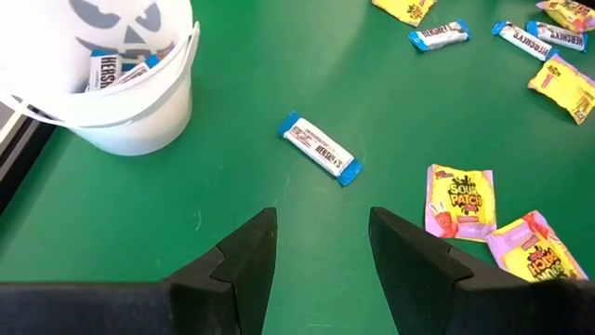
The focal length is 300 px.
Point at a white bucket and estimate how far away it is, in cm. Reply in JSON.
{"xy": [128, 116], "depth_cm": 21.3}
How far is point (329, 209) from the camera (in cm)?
29.8
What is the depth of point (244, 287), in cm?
6.4
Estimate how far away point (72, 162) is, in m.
0.282
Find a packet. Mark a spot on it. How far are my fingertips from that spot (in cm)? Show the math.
Where the fingertips would meet: at (327, 222), depth ~ 11.0 cm
Packet: at (459, 192), depth ~ 31.2 cm
Ahead = object depth - fingertip depth = 31.2 - 11.0 = 20.2 cm
Right of the fingertips ~ 15.7 cm
Down from the fingertips ~ 0.4 cm
Total distance = sqrt(ahead**2 + right**2 + down**2) = sqrt(20.2**2 + 15.7**2 + 0.4**2) = 25.6 cm
